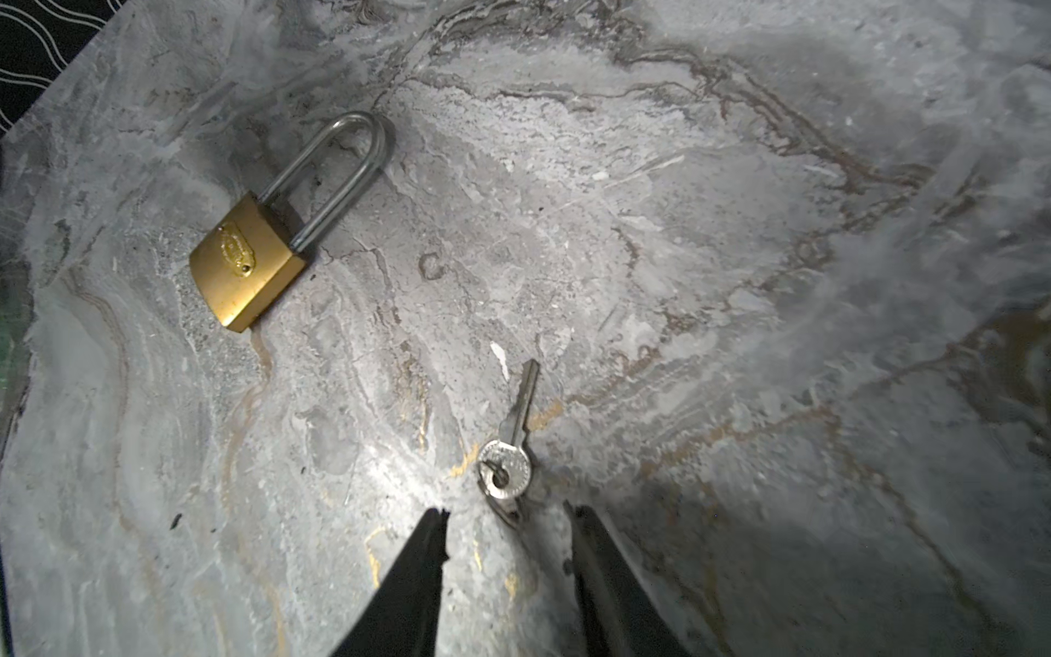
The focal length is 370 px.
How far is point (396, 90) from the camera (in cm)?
19.9
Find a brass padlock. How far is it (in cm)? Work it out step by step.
Location: (246, 261)
Edge pixels: (206, 302), (381, 122)
Span in the image = sqrt((381 - 206)^2 + (302 - 122)^2) = 251 px
Actual span: about 11.5 cm
Distance = focal length * actual span / span in the image = 370 * 11.5 / 251 = 17.0 cm
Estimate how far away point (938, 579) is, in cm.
8.8
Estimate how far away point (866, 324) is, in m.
0.107
